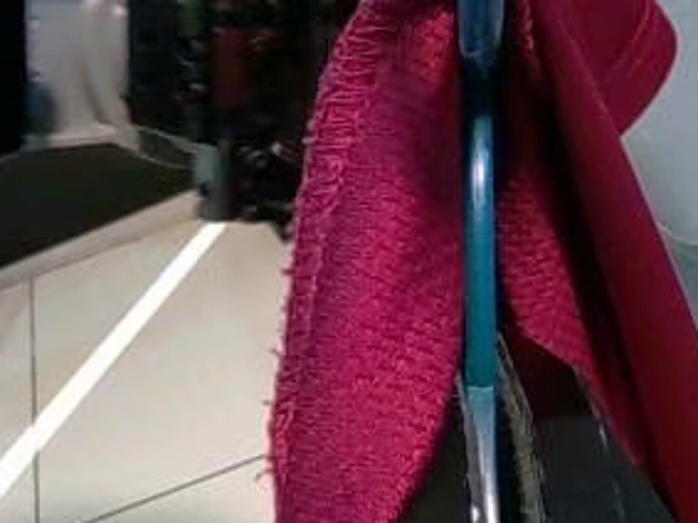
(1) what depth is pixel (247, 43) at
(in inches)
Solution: 10 in
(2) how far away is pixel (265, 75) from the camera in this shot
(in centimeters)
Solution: 25 cm
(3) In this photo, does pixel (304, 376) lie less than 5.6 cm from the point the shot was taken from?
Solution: no
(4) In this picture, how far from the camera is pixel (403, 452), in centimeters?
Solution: 8 cm
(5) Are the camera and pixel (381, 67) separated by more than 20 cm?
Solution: no
